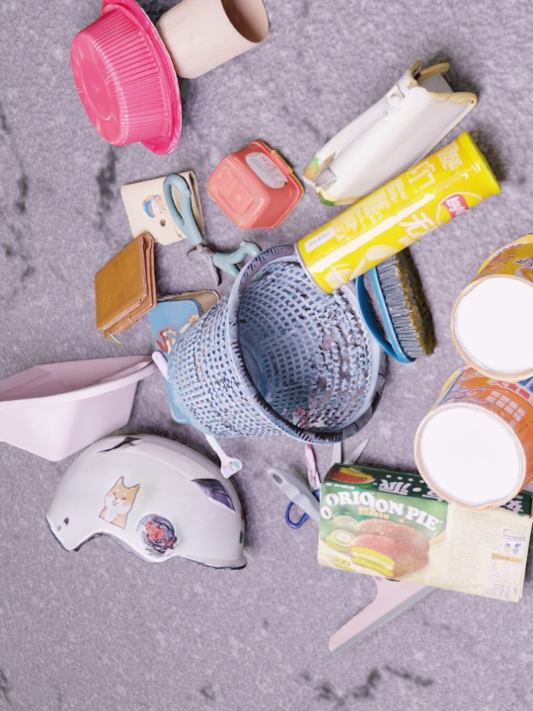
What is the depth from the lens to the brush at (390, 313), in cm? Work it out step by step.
Opposite edges: (380, 263), (413, 361)
Physical span across the view ≈ 11.7 cm
Apparent span = √((413 − 380)² + (361 − 263)²) = 103 px
Focal length ≈ 910 px
Distance from the camera = focal length × physical span ÷ apparent span = 910 × 11.7 ÷ 103 = 103.4 cm
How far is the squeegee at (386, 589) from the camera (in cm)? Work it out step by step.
Opposite edges: (272, 467), (338, 652)
Physical span across the view ≈ 25.0 cm
Apparent span = √((338 − 272)² + (652 − 467)²) = 196 px
Distance from the camera = focal length × physical span ÷ apparent span = 910 × 25.0 ÷ 196 = 116.1 cm
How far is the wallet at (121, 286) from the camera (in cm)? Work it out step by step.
Opposite edges: (149, 233), (105, 338)
Physical span across the view ≈ 15.1 cm
Apparent span = √((149 − 105)² + (338 − 233)²) = 114 px
Distance from the camera = focal length × physical span ÷ apparent span = 910 × 15.1 ÷ 114 = 120.5 cm
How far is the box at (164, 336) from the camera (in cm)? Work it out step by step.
Opposite edges: (210, 290), (177, 421)
Physical span across the view ≈ 17.9 cm
Apparent span = √((210 − 177)² + (421 − 290)²) = 135 px
Distance from the camera = focal length × physical span ÷ apparent span = 910 × 17.9 ÷ 135 = 120.7 cm
